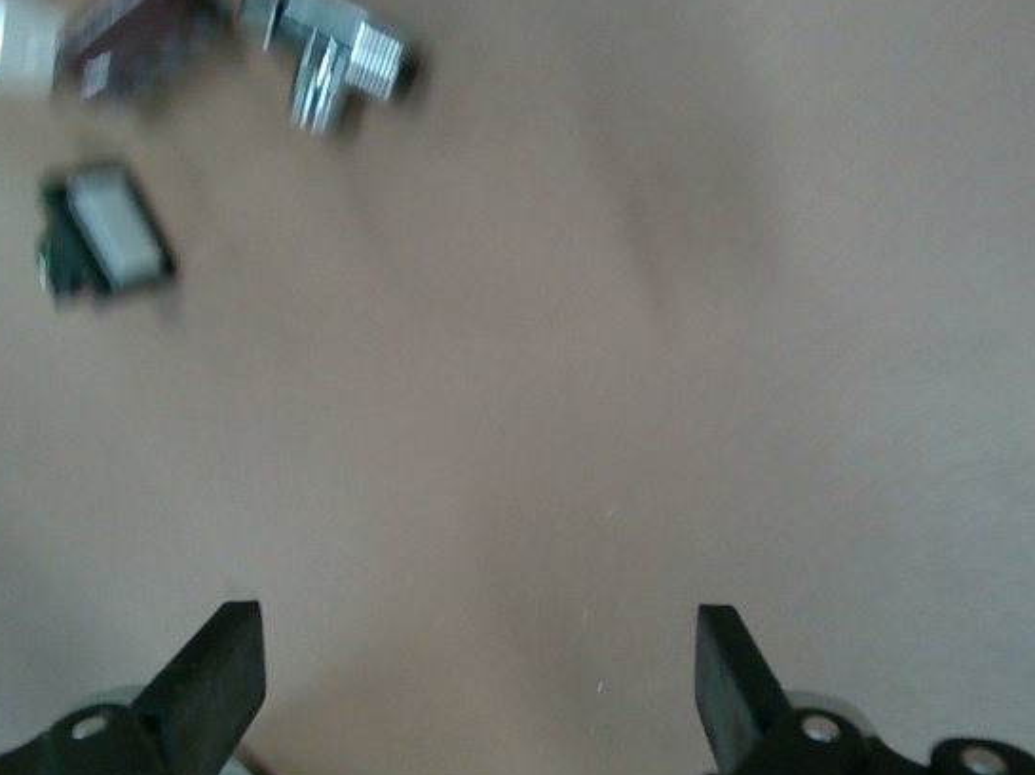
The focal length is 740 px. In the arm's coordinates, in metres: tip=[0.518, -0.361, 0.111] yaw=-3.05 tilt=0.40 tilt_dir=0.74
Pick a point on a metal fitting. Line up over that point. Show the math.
Metal fitting: at (323, 57)
Spot straight below the gripper: (601, 438)
Error right in the image ≈ -0.089 m
Error up in the image ≈ 0.132 m
Image right, in the arm's axes = (cos(yaw), sin(yaw)) = (cos(-3.05), sin(-3.05)) = (-0.996, -0.091)
Image up, in the arm's axes = (-sin(yaw), cos(yaw)) = (0.091, -0.996)
Move = error right * image right + error up * image up = -0.089 * (-0.996, -0.091) + 0.132 * (0.091, -0.996) = (0.101, -0.123) m
Target = tip + move = (0.518, -0.361) + (0.101, -0.123) = (0.619, -0.484) m
Length of the move = sqrt(0.101^2 + (-0.123)^2) = 0.159 m
Lined up to begin with (within 0.02 m)? 0.159 >= 0.02, so no
